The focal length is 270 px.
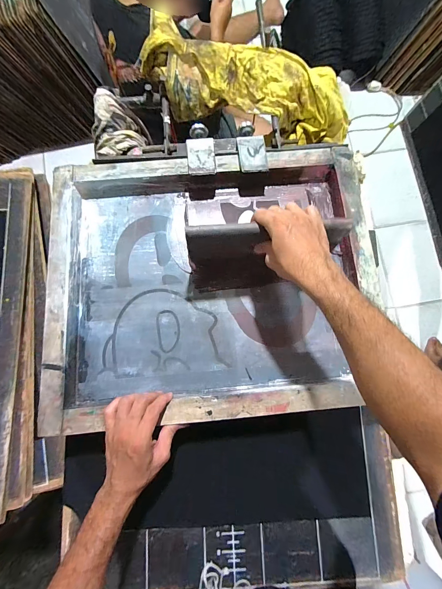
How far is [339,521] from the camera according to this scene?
482 millimetres

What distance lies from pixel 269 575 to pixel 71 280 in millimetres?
619

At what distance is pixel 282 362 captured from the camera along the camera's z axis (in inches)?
18.90

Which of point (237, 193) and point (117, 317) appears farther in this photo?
point (237, 193)

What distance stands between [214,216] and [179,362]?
11.40 inches

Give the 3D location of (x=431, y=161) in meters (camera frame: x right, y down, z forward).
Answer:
(1.025, -0.646, 1.305)

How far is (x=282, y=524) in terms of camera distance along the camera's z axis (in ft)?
1.58

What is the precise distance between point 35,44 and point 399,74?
1.67 m

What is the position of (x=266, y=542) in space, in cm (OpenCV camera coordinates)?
(8.1, 43.9, 47.4)

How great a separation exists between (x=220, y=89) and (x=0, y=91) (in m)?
1.18

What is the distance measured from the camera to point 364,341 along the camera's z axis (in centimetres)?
29.4

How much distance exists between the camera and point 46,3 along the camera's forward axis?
0.92m

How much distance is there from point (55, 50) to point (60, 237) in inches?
40.31

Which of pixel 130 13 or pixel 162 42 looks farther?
pixel 130 13

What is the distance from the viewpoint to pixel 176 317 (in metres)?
0.49

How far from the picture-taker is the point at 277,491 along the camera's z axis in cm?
49.3

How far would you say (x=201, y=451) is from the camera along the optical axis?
1.656 feet

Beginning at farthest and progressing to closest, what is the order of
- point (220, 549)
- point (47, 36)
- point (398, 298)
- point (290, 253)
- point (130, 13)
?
point (398, 298), point (47, 36), point (130, 13), point (220, 549), point (290, 253)

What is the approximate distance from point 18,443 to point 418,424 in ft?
2.50

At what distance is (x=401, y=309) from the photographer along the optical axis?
1311 millimetres

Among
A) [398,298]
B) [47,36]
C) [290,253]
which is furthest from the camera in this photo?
[398,298]

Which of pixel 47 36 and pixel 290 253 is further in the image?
pixel 47 36

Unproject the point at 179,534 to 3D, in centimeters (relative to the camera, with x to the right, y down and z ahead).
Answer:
(-7.3, 42.4, 47.4)
